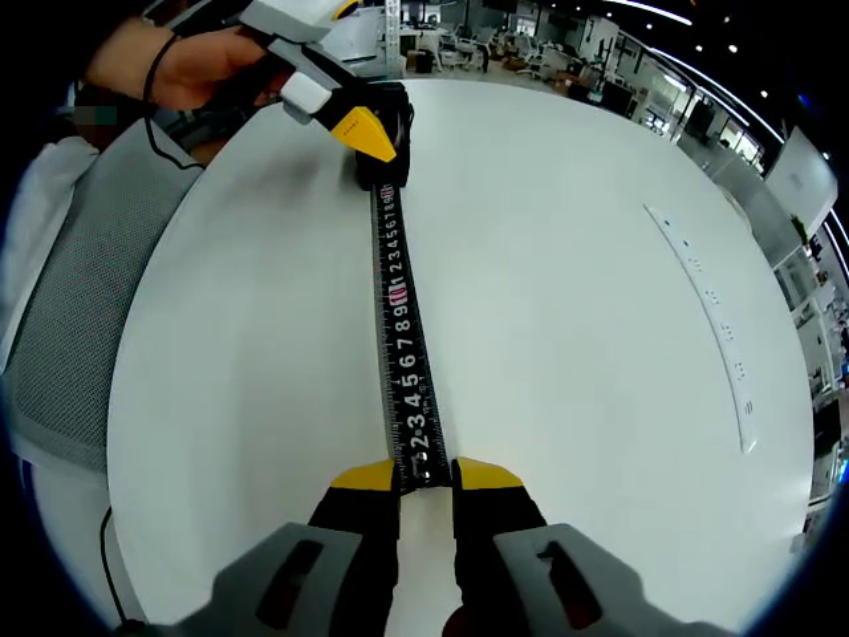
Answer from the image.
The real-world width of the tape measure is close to 22 mm.
